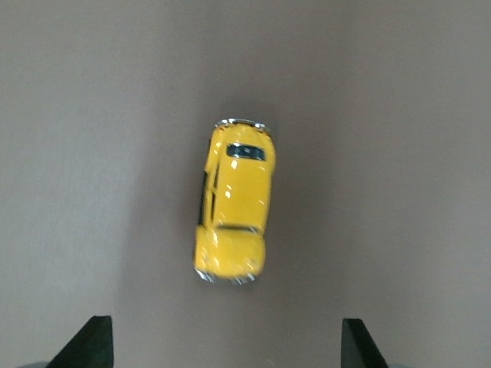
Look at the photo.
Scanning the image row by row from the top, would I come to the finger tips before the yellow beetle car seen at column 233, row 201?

no

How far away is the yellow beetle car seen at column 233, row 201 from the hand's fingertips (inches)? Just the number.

3.5

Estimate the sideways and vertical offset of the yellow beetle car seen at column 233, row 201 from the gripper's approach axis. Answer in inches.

0.1 left, 1.7 up

